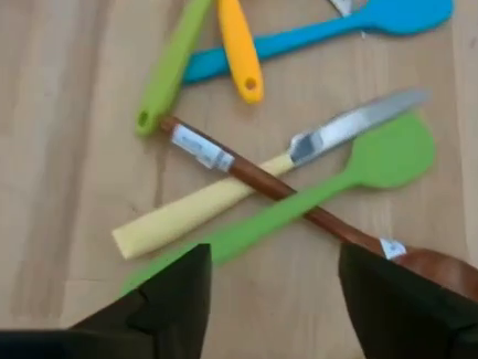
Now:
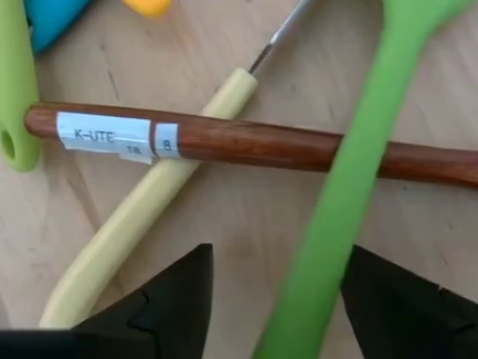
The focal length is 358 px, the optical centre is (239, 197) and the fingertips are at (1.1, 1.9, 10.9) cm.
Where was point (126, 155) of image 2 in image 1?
[200, 158]
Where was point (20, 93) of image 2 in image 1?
[166, 101]
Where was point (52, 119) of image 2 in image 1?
[176, 123]
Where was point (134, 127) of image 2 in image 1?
[212, 149]
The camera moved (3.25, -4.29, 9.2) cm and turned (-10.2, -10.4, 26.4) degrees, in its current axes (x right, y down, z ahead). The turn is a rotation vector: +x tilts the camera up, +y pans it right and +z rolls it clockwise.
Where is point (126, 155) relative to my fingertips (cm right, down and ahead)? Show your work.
In image 1: (200, 158)
Lens distortion: small
Corrected for the turn = (200, 158) rotated by (10.2, 10.4, -26.4) degrees = (234, 102)
Shift in x = 234 - 126 = 108 px
Pixels from centre = 234 - 239 = -5 px
Depth = (focal length * move right - pixels from centre * move ahead) / shift = (358 * 3.25 - (-5) * 9.2) / 108 = (1163.5 - (-46)) / 108 = 1209.5 / 108 = 11.2 cm
Right of the camera = (x - centre x) * depth / focal length = (126 - 239) * 11.2 / 358 = -3.5 cm
Down from the camera = (y - centre y) * depth / focal length = (155 - 197) * 11.2 / 358 = -1.3 cm
From the fingertips = (right, down, depth) - fingertips = (-3.5, -1.3, 11.2) - (1.1, 1.9, 10.9) = (-4.6, -3.2, 0.3) cm
Between the fingers? no
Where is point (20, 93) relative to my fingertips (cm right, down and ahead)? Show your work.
In image 1: (166, 101)
Lens distortion: small
Corrected for the turn = (166, 101) rotated by (10.2, 10.4, -26.4) degrees = (177, 65)
Shift in x = 177 - 20 = 157 px
Pixels from centre = 177 - 239 = -62 px
Depth = (focal length * move right - pixels from centre * move ahead) / shift = (358 * 3.25 - (-62) * 9.2) / 157 = (1163.5 - (-570.4)) / 157 = 1733.9 / 157 = 11.0 cm
Right of the camera = (x - centre x) * depth / focal length = (20 - 239) * 11.0 / 358 = -6.7 cm
Down from the camera = (y - centre y) * depth / focal length = (93 - 197) * 11.0 / 358 = -3.2 cm
From the fingertips = (right, down, depth) - fingertips = (-6.7, -3.2, 11.0) - (1.1, 1.9, 10.9) = (-7.8, -5.1, 0.1) cm
Between the fingers? no
